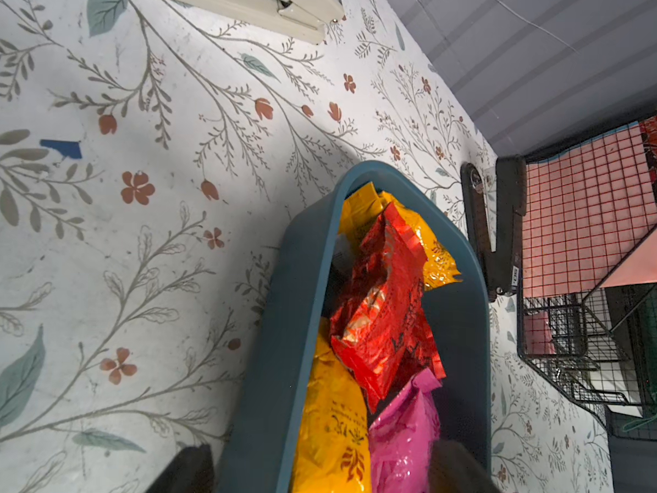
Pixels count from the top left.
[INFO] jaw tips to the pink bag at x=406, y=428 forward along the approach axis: 73mm
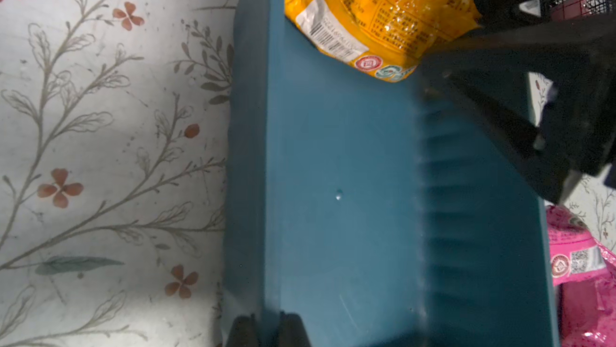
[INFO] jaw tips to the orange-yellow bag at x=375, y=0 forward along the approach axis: 109mm
